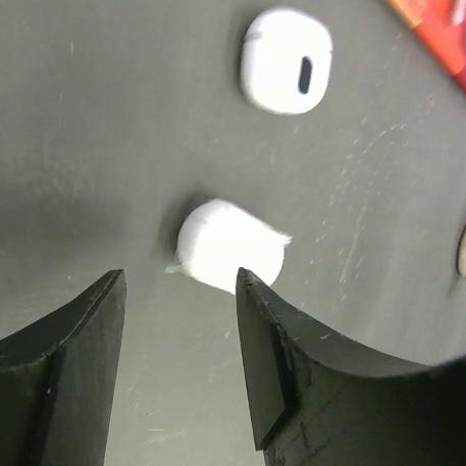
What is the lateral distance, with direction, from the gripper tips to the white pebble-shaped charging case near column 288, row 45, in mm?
49 millimetres right
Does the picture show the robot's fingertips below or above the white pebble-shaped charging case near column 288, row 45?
below
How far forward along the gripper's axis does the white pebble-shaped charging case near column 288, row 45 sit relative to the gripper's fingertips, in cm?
10.0 centimetres
